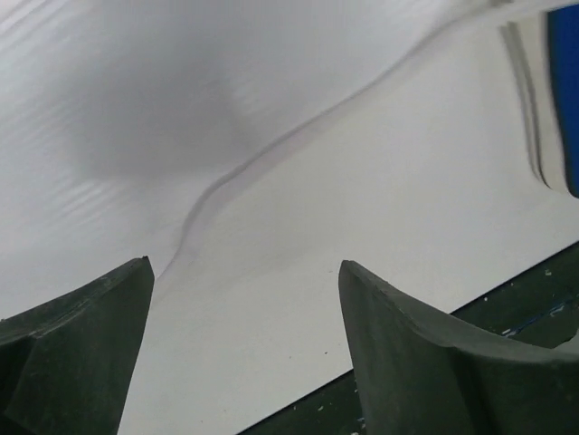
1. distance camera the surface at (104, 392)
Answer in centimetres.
It's about 10.1 cm away.
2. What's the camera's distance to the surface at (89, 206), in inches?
Approximately 6.9 in.
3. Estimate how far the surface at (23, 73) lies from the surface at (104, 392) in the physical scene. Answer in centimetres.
Looks like 12.0 cm.
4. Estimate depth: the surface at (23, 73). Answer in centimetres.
The surface at (23, 73) sits about 14.0 cm away.
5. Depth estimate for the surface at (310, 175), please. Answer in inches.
Around 8.2 in.
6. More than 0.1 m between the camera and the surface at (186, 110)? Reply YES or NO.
YES.
